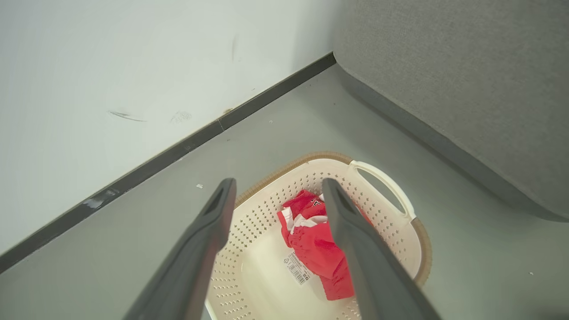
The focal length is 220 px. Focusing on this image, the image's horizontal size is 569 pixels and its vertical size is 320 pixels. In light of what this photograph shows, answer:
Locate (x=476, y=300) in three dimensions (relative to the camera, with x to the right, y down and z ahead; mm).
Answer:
(320, 243, 340)

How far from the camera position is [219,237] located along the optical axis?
0.08 m

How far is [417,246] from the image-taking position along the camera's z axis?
10.52 inches

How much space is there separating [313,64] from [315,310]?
1.892 ft

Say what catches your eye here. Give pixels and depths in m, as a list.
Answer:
- clothing [315, 244]: 0.319 m
- label [296, 269]: 0.388 m
- basket [267, 213]: 0.387 m

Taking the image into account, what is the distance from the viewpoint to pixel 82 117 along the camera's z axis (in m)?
0.36

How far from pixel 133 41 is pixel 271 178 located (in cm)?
31.0

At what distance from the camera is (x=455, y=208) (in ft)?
1.40

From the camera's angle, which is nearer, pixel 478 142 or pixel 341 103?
pixel 478 142

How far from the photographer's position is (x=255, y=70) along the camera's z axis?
0.52 m

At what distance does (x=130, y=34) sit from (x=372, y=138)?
52.1 cm

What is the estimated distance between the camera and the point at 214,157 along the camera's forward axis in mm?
546

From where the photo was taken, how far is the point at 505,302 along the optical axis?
0.33 meters

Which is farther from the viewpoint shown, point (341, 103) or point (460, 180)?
point (341, 103)

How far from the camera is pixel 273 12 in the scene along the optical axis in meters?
0.44

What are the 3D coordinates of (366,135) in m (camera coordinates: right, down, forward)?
(0.203, -0.047, 0.541)

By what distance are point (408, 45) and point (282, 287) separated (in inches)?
17.81

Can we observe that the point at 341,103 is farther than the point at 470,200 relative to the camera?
Yes
